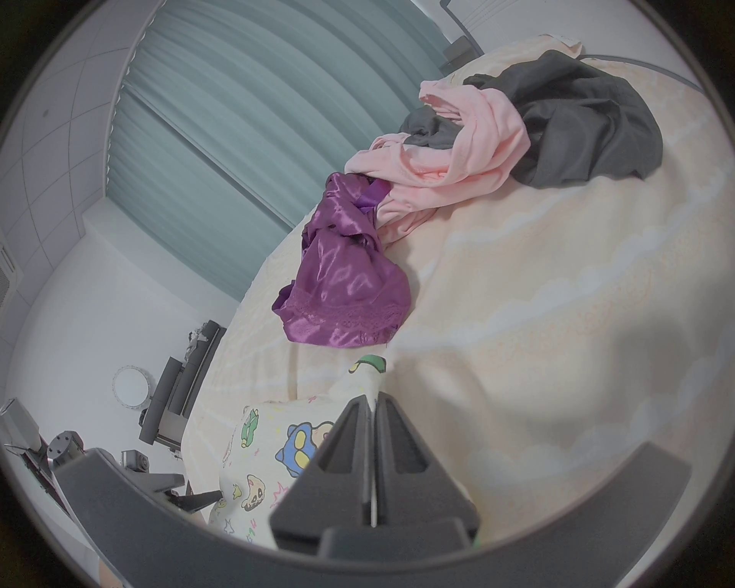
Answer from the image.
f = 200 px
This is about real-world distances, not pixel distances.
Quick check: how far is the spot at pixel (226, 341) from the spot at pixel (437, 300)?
100.8 centimetres
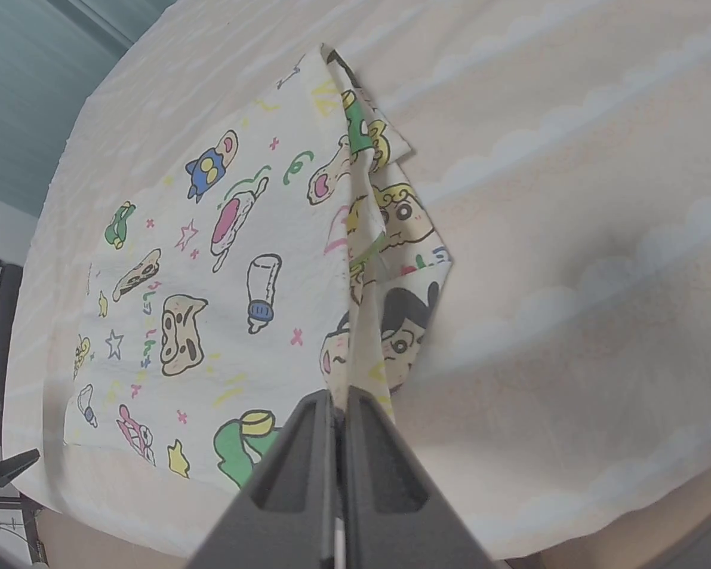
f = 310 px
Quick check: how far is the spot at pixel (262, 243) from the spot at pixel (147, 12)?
160.1 centimetres
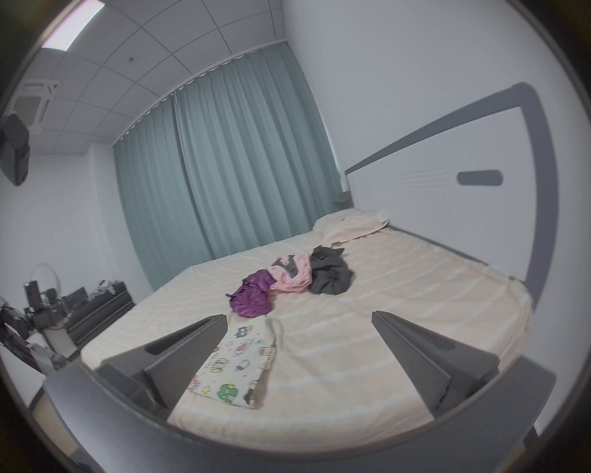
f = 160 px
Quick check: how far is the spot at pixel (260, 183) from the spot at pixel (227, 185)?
40.3 centimetres
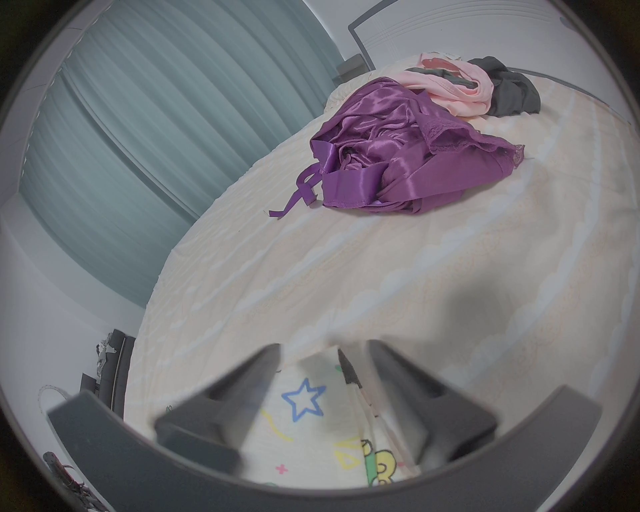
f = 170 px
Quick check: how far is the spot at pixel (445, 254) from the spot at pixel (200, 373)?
30.3 centimetres
